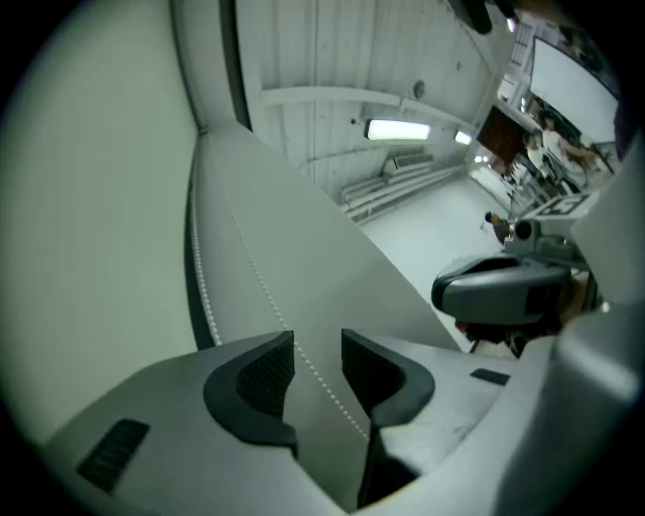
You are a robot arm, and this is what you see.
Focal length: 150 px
Question: Work out how far the surface at 253,241 is from the surface at 459,213. In centimeters, please.
Answer: It's about 398.0 centimeters.

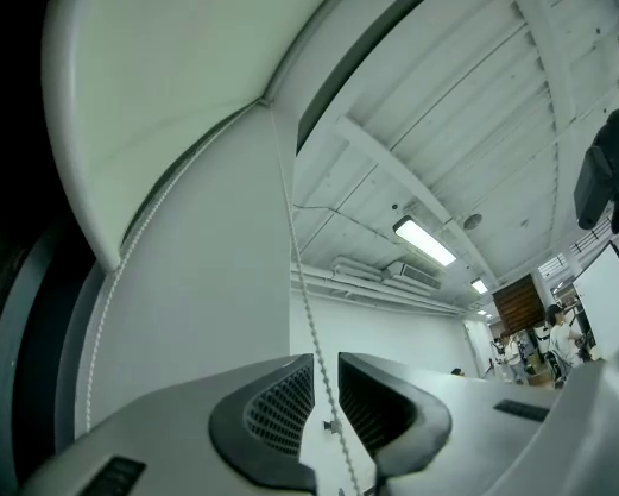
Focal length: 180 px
Question: Work out how far the surface at 418,118 is from the surface at 314,118. In centimeters, please.
Answer: It's about 72.5 centimeters.

